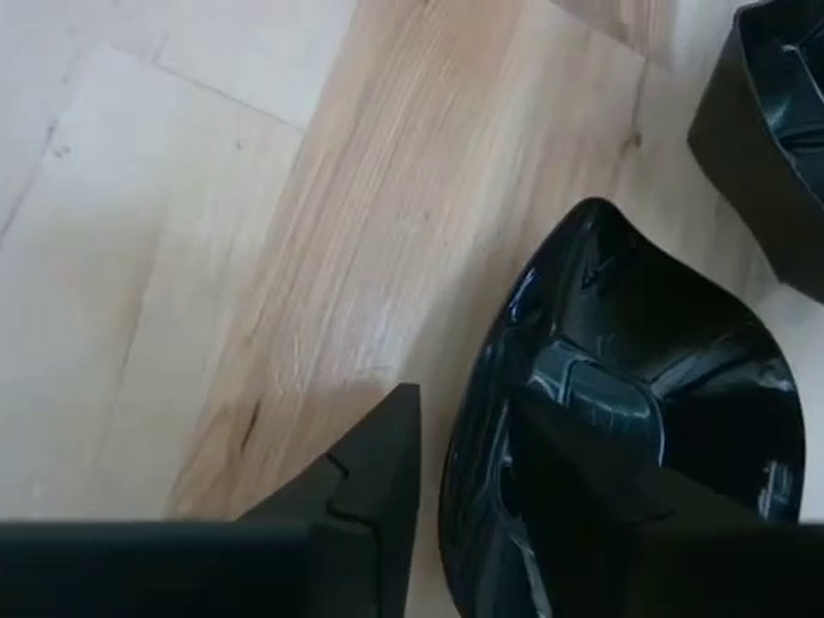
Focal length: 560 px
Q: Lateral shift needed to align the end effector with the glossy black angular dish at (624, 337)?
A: right: 3.4 cm
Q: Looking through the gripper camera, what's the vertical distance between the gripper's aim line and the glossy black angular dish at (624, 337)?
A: up: 0.9 cm
